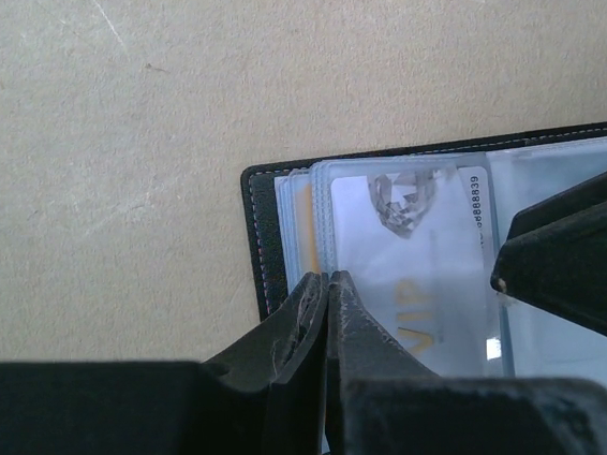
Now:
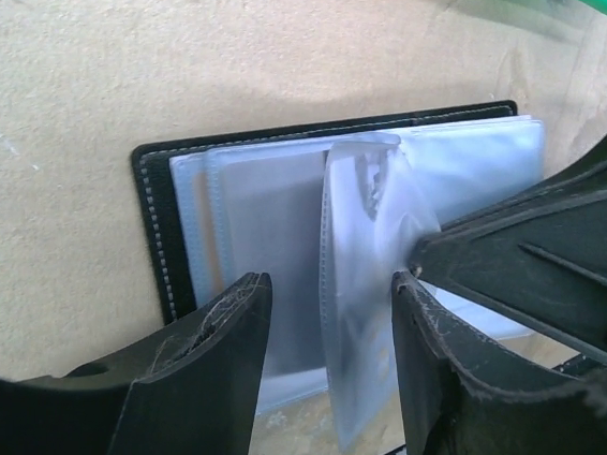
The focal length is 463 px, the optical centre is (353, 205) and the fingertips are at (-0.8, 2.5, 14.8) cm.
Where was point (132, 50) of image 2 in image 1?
[244, 88]
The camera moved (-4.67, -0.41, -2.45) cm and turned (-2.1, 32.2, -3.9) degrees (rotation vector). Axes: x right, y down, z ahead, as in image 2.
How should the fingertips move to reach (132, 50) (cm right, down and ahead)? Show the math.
In image 1: (244, 88)
Lens distortion: small
With the camera's turn undone = (244, 88) rotated by (2.1, -32.2, 3.9) degrees = (-107, -1)
Shift in x = -107 - 132 = -239 px
Pixels from centre = -107 - 353 = -460 px
Depth = (focal length · move right - pixels from centre · move ahead) / shift = (463 · (-4.67) - (-460) · (-2.45)) / (-239) = (-2162.21 - 1127) / (-239) = -3289.21 / (-239) = 13.8 cm
Right of the camera = (x - centre x) · depth / focal length = (132 - 353) · 13.8 / 463 = -6.6 cm
Down from the camera = (y - centre y) · depth / focal length = (50 - 205) · 13.8 / 463 = -4.6 cm
Offset = (right, down, depth) - fingertips = (-6.6, -4.6, 13.8) - (-0.8, 2.5, 14.8) = (-5.8, -7.1, -1.0) cm
Would closing now pinch that exact spot? no
